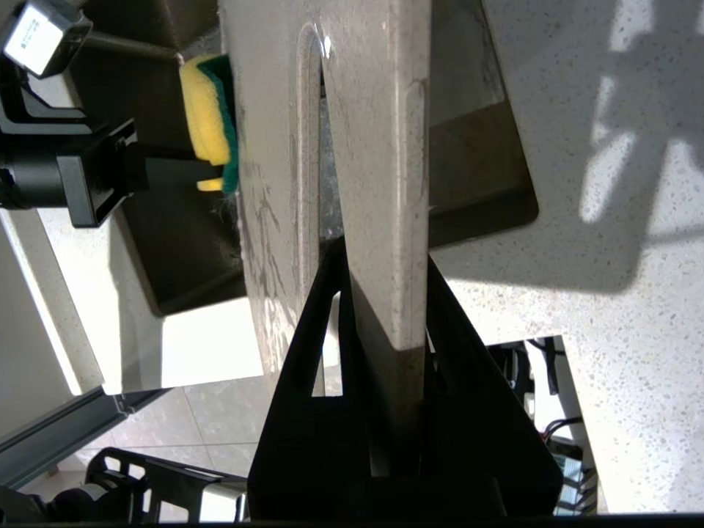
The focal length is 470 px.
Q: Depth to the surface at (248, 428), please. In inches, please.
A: I'd estimate 74.3 in.
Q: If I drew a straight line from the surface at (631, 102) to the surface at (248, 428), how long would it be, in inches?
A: Looks like 72.0 in.
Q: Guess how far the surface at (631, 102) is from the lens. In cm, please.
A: The surface at (631, 102) sits about 37.5 cm away.
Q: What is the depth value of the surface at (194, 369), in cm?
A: Estimated at 63.0 cm.
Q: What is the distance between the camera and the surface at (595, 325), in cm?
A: About 40.7 cm.
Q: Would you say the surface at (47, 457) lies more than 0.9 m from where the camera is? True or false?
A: false
